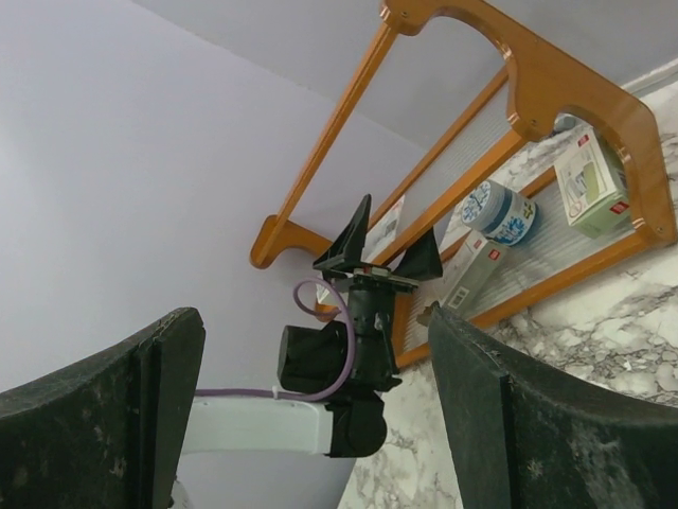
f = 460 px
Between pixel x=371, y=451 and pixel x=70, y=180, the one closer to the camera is pixel x=371, y=451.
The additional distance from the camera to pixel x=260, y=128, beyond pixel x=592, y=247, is 0.37 m.
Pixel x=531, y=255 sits 0.58 m from the camera.
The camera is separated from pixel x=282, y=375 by 0.49 m.
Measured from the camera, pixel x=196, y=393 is 0.49 m away.
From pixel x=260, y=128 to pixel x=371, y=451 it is 0.59 m.
